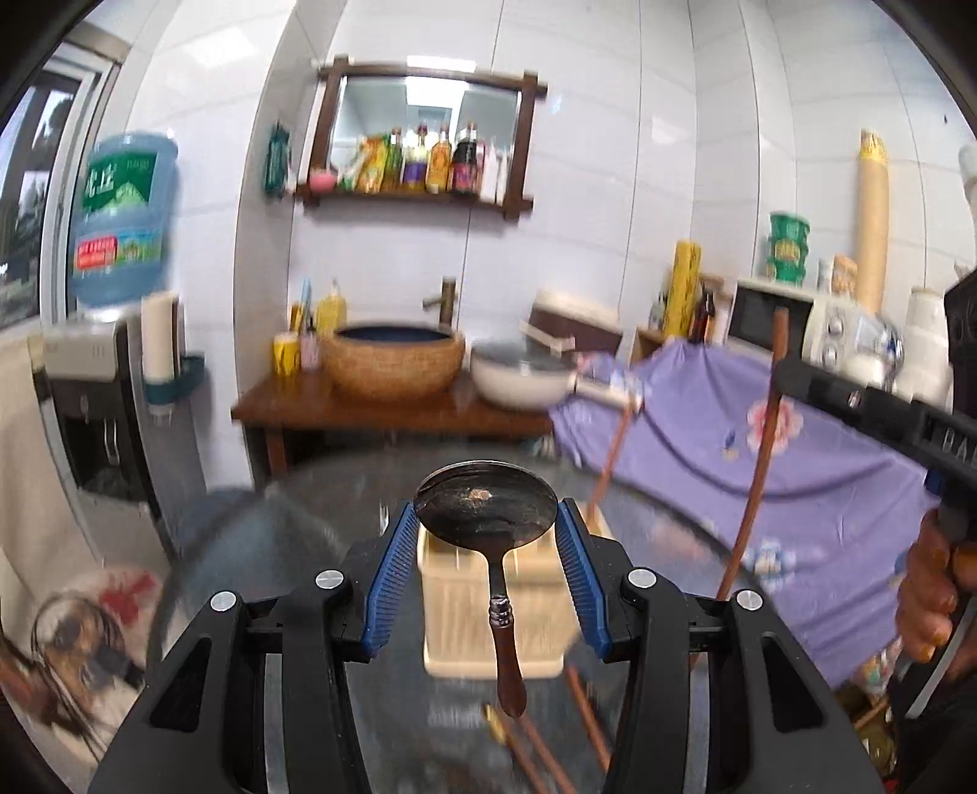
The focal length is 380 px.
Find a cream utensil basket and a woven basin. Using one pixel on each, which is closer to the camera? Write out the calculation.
Cream utensil basket: pixel (457, 621), depth ≈ 25.2 cm
Woven basin: pixel (394, 360), depth ≈ 81.2 cm
Depths: 25.2 < 81.2
Answer: cream utensil basket
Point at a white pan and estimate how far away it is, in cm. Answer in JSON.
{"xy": [526, 382], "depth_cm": 87.1}
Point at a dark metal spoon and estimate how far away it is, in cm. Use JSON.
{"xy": [487, 504], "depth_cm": 11.9}
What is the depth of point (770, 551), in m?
0.57
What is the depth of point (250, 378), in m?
0.86
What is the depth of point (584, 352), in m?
1.08
